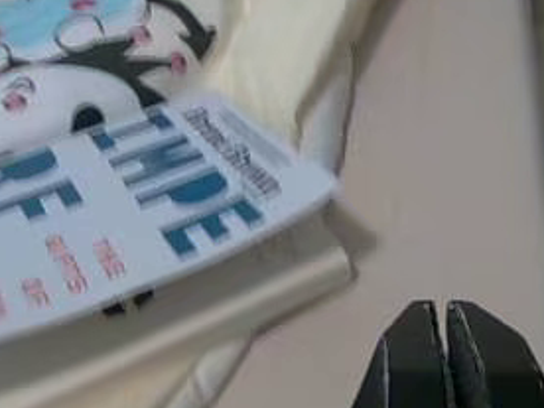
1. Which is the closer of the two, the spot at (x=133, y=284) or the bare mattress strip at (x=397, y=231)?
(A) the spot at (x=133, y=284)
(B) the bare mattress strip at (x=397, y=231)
(A) the spot at (x=133, y=284)
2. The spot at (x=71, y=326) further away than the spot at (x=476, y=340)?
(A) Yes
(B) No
(A) Yes
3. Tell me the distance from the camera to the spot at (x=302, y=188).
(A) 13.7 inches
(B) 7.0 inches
(A) 13.7 inches
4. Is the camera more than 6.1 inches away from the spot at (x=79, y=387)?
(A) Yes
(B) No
(A) Yes
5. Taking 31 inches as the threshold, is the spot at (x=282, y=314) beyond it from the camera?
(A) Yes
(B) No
(B) No
